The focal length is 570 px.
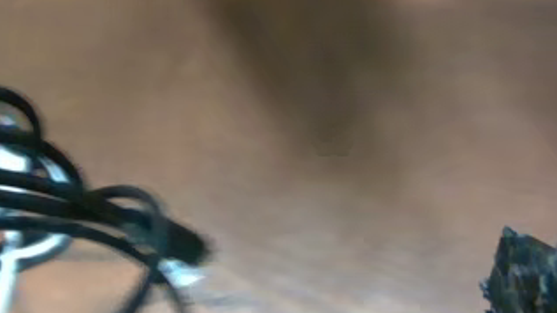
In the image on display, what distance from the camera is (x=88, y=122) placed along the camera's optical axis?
380 mm

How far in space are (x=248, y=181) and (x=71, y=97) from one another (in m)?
0.154

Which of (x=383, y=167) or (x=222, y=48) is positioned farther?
(x=222, y=48)

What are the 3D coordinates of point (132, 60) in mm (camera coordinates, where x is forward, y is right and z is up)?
(376, -99, 65)

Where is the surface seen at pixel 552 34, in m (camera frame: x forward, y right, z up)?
(0.287, 0.128, 0.059)

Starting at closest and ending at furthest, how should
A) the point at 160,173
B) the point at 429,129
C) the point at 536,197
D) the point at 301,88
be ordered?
the point at 536,197 < the point at 429,129 < the point at 301,88 < the point at 160,173

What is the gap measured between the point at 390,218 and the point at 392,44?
92 mm

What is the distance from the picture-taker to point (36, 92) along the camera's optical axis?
0.404 m

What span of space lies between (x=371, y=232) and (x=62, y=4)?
0.934ft

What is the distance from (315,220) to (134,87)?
0.151 metres

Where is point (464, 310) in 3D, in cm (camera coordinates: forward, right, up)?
(27.9, 8.2, -6.8)

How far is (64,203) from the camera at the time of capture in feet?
0.462

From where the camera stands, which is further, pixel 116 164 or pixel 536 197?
pixel 116 164

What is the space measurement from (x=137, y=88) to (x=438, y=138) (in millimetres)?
189

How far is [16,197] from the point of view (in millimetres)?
133

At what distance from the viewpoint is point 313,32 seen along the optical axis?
0.331 meters

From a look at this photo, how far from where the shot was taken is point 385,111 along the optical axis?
30.8 centimetres

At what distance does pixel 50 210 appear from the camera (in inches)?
5.43

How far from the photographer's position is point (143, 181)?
354 millimetres

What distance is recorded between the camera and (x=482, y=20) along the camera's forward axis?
0.982 ft

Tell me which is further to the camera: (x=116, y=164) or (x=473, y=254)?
(x=116, y=164)

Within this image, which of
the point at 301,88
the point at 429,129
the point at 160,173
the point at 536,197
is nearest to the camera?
the point at 536,197

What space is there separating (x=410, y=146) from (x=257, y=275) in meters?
0.104
